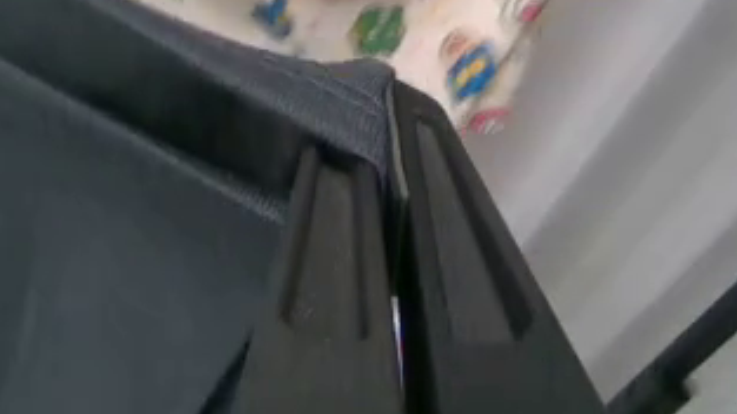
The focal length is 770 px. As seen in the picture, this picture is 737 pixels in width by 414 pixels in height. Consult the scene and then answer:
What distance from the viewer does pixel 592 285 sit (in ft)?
3.85

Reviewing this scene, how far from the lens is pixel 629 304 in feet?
3.78

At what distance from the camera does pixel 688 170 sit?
3.428ft

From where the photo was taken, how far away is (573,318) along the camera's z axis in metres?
1.20

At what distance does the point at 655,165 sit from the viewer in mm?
1064

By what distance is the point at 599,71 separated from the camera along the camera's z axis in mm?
1059

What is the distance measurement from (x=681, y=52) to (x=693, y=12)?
53mm

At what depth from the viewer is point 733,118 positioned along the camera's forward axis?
99.5cm

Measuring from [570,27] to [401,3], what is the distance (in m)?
0.53

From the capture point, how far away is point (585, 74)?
3.519 ft

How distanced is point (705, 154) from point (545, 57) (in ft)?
0.81

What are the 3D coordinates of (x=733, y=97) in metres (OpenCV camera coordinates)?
(0.460, -0.140, 0.985)

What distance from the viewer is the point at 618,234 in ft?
3.70

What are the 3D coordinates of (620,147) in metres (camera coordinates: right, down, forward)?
(0.347, -0.085, 1.076)

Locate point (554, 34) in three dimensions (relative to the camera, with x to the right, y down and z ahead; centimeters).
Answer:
(26.3, -24.6, 108.0)
